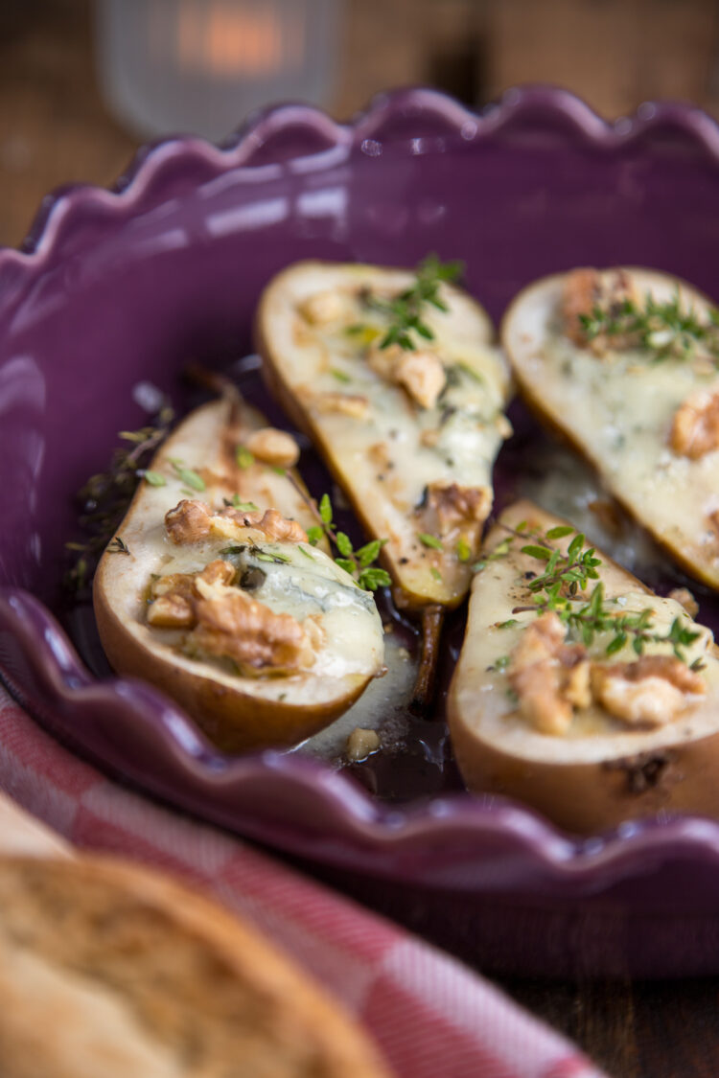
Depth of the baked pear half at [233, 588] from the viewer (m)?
about 0.422 m

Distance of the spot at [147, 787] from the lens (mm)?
about 403 mm

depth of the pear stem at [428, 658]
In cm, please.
about 45.3 cm

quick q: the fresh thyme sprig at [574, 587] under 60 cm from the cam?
yes

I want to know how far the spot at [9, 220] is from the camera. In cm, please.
about 64.2 cm

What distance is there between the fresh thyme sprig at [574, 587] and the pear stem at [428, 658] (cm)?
about 3.9 cm

